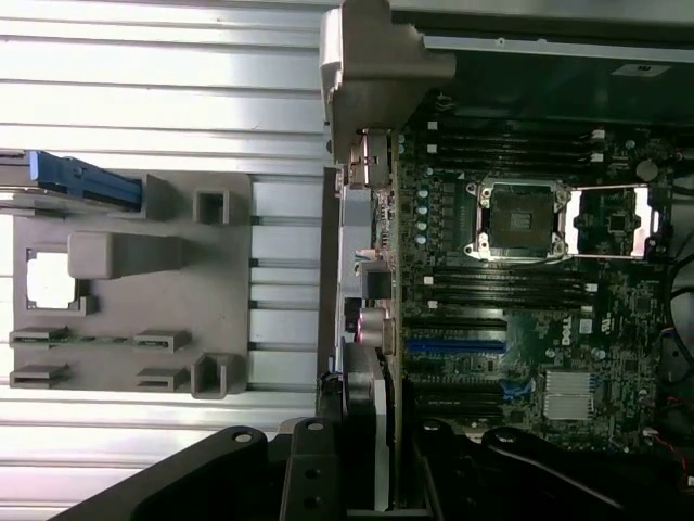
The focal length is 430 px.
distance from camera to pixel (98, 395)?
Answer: The camera is separated from pixel (98, 395) by 40.9 centimeters.
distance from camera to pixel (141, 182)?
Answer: The camera is separated from pixel (141, 182) by 35.7 centimeters.
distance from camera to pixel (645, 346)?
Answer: The camera is separated from pixel (645, 346) by 39.6 centimeters.
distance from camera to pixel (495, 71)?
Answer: The camera is separated from pixel (495, 71) by 26.9 centimeters.
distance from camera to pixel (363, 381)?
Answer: The camera is separated from pixel (363, 381) by 12.6 centimeters.
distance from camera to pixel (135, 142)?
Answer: The camera is separated from pixel (135, 142) by 39.8 centimeters.
